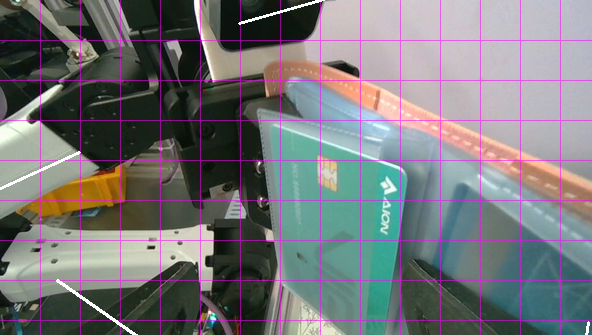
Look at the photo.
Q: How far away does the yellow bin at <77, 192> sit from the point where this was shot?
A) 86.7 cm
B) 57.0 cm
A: B)
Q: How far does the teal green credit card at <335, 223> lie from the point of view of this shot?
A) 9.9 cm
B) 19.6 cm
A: A)
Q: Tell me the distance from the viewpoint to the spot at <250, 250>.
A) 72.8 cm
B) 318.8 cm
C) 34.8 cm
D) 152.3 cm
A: C)
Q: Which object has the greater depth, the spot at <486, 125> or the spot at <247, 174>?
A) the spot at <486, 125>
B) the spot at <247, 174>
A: A)
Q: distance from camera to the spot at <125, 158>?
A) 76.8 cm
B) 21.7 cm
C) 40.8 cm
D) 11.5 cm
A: B)
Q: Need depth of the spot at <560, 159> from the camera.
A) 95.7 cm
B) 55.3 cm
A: B)
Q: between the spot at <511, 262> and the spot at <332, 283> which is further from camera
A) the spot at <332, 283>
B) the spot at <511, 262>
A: A)
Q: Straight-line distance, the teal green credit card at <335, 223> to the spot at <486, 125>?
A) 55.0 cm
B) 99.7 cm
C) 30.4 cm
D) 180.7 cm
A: A)
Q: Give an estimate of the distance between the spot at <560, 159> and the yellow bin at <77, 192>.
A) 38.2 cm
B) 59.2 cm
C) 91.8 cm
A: C)
